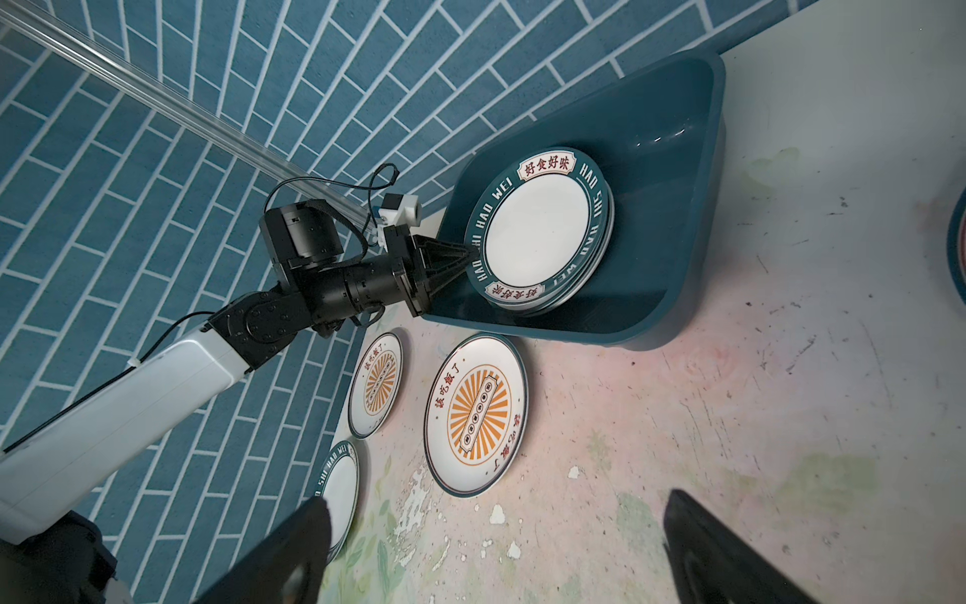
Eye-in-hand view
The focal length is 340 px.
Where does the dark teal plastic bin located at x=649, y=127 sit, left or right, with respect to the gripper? right
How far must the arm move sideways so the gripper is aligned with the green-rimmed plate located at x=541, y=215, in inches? right: 2.6 inches
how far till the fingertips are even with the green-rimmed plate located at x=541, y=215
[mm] 354 millimetres
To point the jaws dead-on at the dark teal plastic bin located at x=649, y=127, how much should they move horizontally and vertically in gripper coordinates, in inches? right: 6.6 inches, then up: 3.7 inches
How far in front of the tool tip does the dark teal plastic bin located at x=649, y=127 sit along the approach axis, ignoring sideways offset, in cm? 33.0 centimetres
